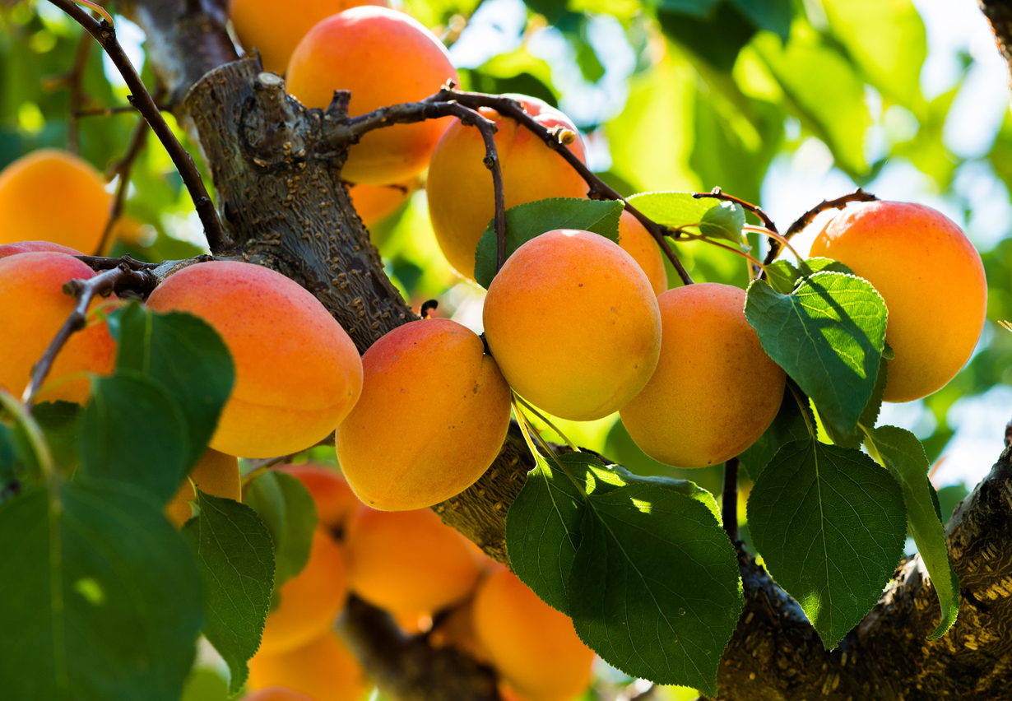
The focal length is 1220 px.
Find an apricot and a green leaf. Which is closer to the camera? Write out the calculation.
Apricot: pixel (269, 356), depth: about 28.7 cm
Green leaf: pixel (654, 578), depth: about 33.2 cm
Depths: 28.7 < 33.2
Answer: apricot
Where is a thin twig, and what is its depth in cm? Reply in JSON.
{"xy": [79, 318], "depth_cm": 26.7}
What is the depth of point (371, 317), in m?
0.39
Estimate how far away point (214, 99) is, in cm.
42.8
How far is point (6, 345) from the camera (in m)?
0.29
